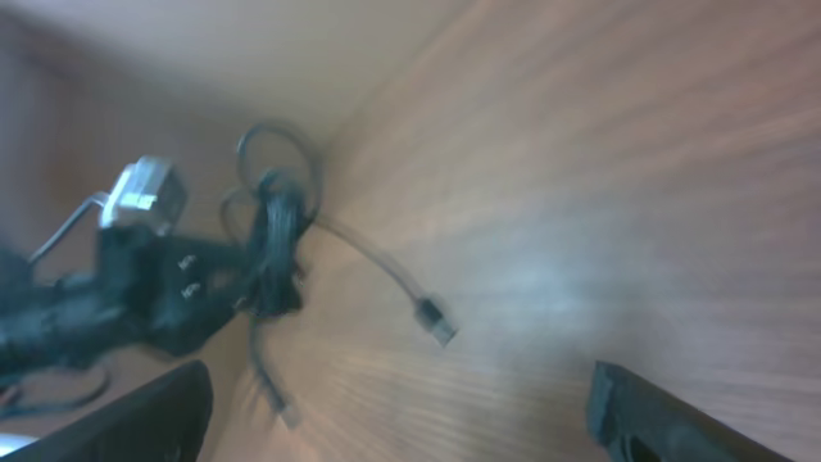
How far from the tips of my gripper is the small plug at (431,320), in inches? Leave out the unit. 12
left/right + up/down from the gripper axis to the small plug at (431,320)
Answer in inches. right 1; down 7
